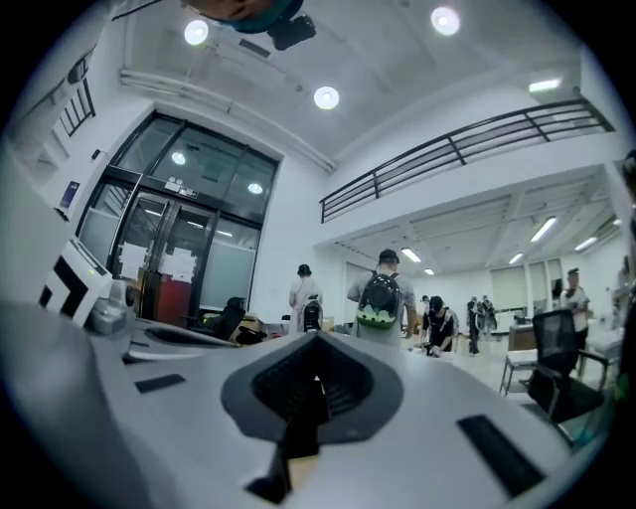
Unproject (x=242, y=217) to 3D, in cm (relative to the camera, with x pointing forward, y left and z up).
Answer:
(276.7, 153.4, 81.4)

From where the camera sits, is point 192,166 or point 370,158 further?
point 370,158

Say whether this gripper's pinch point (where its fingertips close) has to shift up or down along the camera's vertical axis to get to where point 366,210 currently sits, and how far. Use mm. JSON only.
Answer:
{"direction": "up", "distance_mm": 881}

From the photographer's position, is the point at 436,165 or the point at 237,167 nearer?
the point at 436,165

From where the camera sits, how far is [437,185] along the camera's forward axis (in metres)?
1.61

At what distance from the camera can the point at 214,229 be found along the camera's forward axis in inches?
95.70

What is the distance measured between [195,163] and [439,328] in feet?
16.68

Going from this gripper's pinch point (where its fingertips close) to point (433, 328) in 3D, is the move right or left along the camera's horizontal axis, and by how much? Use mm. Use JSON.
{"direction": "right", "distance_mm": 1625}

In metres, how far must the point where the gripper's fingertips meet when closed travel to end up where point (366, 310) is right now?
1.10

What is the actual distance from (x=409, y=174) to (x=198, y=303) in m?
4.21

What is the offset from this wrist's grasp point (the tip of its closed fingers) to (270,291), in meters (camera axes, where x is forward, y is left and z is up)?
(2.597, 0.905, -0.583)

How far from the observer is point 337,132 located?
2.98 meters

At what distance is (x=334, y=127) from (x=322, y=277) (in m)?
3.59

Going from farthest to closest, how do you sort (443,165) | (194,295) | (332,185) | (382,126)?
(332,185)
(382,126)
(194,295)
(443,165)

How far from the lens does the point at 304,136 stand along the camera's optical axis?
10.288ft

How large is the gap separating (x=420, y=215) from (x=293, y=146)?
134.10 inches

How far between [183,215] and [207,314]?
5.935 ft

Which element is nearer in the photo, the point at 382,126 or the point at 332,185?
the point at 382,126

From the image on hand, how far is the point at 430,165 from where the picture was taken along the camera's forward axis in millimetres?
1862

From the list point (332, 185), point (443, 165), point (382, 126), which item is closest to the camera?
point (443, 165)

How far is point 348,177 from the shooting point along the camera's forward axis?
11.104 ft

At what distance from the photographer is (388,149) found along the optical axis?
8.505ft

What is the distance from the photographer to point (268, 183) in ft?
10.87

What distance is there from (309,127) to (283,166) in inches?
44.42

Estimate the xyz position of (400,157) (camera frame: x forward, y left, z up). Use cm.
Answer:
(222.3, -146.9, 181.2)

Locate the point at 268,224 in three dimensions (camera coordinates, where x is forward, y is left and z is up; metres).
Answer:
(2.875, 1.013, 0.672)

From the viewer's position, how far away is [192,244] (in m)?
2.17
